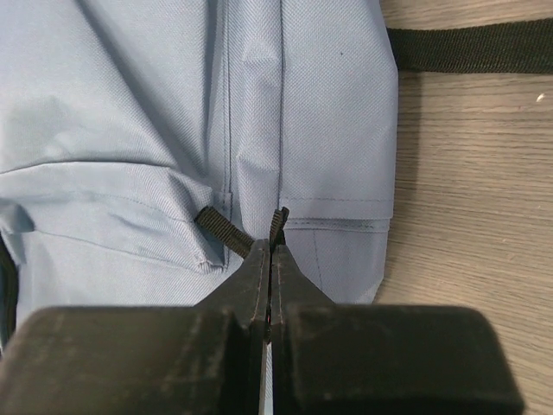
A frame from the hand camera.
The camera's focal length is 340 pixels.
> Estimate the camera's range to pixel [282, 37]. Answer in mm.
166 mm.
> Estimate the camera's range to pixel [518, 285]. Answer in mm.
176 mm.
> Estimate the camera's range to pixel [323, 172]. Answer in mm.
173 mm.
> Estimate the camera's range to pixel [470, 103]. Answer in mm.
178 mm.
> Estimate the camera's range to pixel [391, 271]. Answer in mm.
210 mm.
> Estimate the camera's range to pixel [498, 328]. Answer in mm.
183 mm.
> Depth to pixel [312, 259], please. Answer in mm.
178 mm.
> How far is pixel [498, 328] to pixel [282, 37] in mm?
192 mm.
